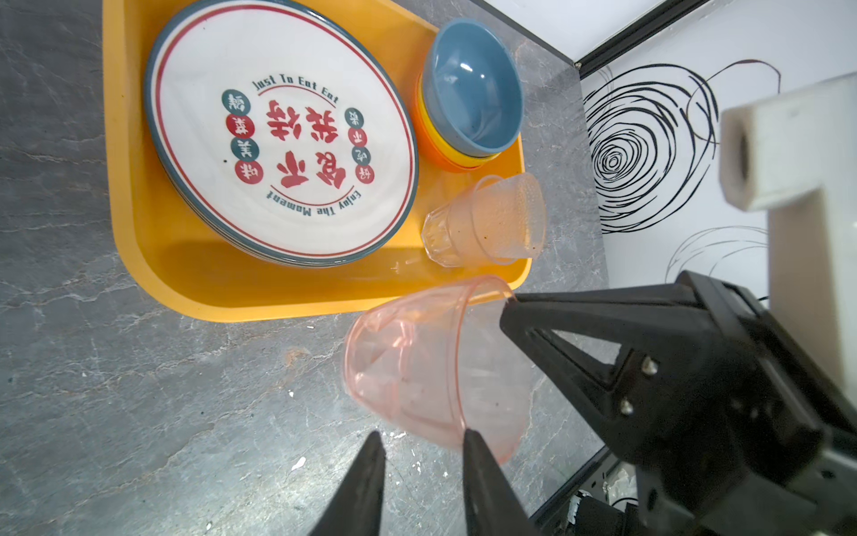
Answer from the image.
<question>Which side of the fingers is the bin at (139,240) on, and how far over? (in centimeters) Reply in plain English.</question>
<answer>My estimate is 14.8 centimetres left.</answer>
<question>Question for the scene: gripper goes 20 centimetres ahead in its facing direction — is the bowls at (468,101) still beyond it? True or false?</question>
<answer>true</answer>
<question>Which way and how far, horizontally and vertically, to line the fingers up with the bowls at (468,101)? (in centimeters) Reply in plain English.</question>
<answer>Needs 5.1 centimetres right and 9.7 centimetres up to point at the bowls at (468,101).</answer>
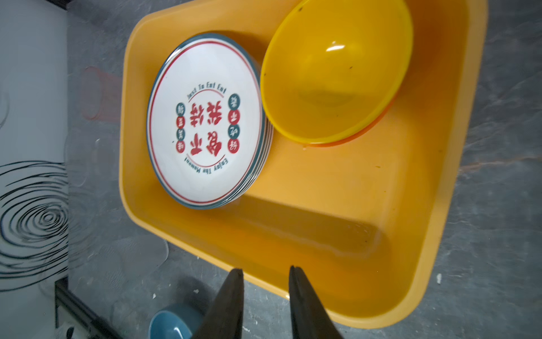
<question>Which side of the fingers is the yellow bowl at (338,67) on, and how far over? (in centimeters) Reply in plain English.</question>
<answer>My estimate is 7.1 centimetres right.</answer>
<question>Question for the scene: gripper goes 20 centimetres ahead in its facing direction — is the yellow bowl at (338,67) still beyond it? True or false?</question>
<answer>false</answer>
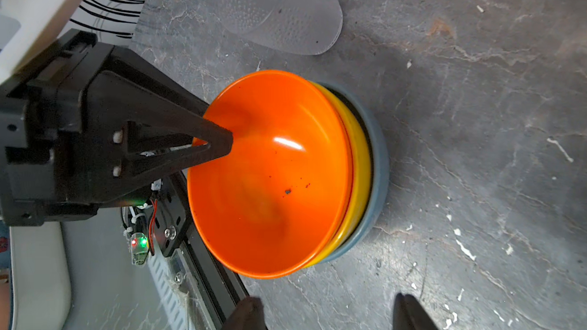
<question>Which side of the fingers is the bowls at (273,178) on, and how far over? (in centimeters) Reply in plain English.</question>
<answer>My estimate is 3.6 centimetres left.</answer>
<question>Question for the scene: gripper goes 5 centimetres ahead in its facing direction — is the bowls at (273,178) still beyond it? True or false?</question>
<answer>true</answer>
